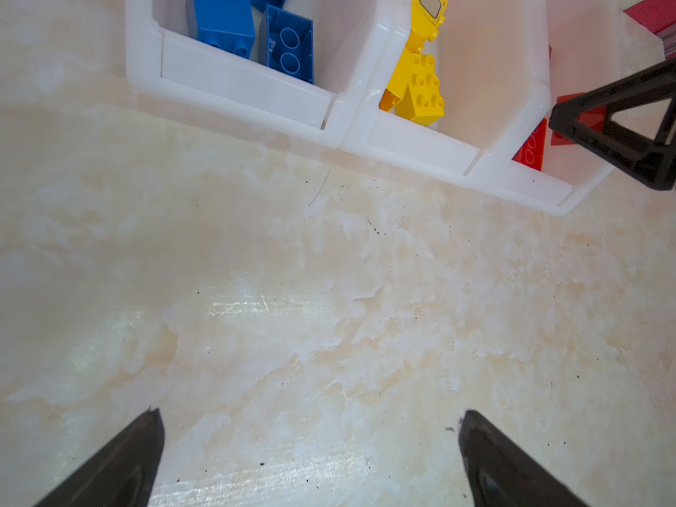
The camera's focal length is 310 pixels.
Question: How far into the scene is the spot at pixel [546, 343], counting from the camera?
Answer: Roughly 32.4 centimeters

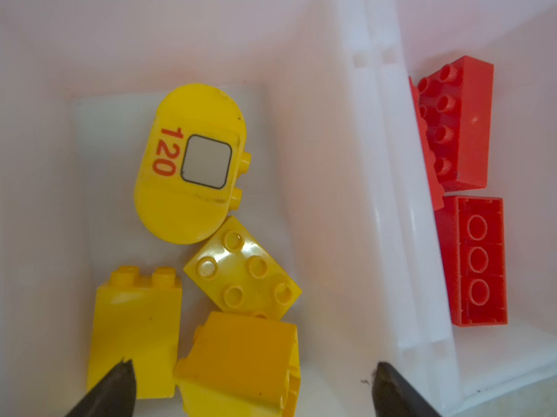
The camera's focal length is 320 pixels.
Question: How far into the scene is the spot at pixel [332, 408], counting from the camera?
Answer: Roughly 14.0 centimeters

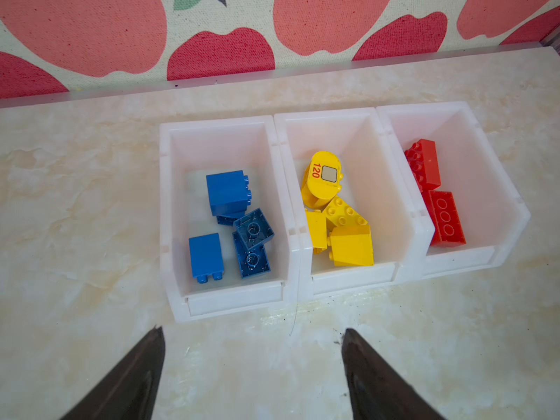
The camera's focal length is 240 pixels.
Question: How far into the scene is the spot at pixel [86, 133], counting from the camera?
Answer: Roughly 29.3 centimeters

